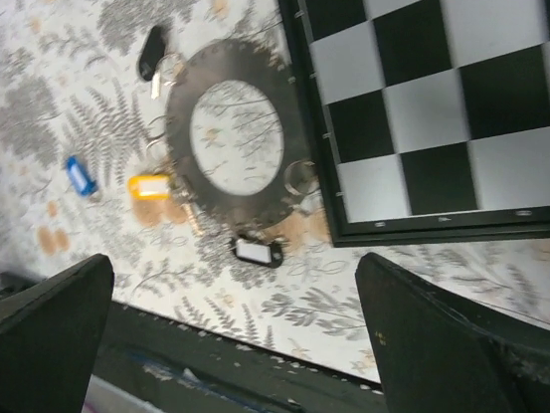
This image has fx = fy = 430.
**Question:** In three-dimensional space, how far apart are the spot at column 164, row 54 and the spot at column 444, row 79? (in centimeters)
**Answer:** 21.5 cm

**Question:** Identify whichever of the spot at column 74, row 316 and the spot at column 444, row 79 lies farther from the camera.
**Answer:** the spot at column 444, row 79

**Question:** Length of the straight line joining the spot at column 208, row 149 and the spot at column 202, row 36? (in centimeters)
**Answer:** 8.4 cm

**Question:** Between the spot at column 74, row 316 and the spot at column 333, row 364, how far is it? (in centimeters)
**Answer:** 25.5 cm

